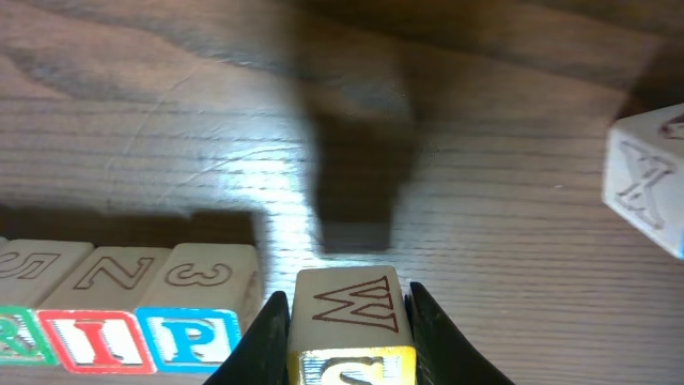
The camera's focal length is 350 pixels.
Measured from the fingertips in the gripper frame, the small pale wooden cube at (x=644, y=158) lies eighty-two millimetres right, forty-one millimetres up and sixteen millimetres forward.
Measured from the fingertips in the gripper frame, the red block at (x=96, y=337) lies seventy-four millimetres left, fourteen millimetres down and five millimetres forward.
